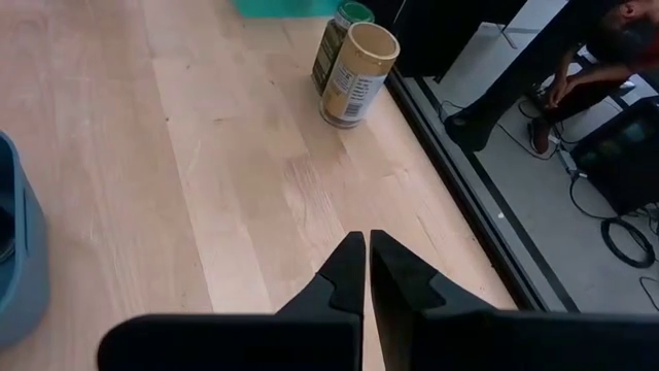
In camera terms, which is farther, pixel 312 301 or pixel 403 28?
pixel 403 28

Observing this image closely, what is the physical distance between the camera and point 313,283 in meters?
0.070

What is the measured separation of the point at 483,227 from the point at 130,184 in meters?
0.375

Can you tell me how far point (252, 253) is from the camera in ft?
1.011

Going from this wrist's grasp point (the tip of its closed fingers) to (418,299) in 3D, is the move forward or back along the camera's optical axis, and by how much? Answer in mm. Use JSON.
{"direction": "back", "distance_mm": 46}

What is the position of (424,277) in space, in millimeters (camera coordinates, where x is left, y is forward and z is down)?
(-21, 73, 20)

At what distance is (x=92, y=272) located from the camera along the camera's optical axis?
0.856ft

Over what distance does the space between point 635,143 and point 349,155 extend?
6.882 feet

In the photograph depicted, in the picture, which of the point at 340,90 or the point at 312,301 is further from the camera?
the point at 340,90

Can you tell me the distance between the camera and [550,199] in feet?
5.834

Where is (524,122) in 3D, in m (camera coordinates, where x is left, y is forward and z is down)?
(-1.221, 2.095, -0.414)

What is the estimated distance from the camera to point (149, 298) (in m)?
0.264

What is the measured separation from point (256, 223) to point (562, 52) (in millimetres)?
1465

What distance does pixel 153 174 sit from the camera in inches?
12.49

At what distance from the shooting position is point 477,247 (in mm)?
390

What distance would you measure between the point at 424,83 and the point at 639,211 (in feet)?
4.784

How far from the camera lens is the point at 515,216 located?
1.630 m

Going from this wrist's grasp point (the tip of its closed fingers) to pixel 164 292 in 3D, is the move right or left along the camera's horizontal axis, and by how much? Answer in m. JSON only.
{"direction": "left", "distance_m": 0.146}

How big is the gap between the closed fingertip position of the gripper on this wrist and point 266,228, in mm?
228

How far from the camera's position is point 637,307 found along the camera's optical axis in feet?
5.132

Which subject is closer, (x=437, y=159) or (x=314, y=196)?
(x=314, y=196)

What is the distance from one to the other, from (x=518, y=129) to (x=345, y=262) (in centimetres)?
229.4

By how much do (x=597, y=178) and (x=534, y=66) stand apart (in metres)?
1.027

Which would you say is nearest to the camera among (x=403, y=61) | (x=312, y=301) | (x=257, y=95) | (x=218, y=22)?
(x=312, y=301)

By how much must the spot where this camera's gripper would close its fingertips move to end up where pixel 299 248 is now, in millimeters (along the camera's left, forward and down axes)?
(42, 214, 41)

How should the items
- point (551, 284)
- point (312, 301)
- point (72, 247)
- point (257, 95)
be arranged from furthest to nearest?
point (551, 284) → point (257, 95) → point (72, 247) → point (312, 301)

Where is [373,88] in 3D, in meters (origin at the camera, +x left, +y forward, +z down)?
(-0.046, 0.369, -0.110)
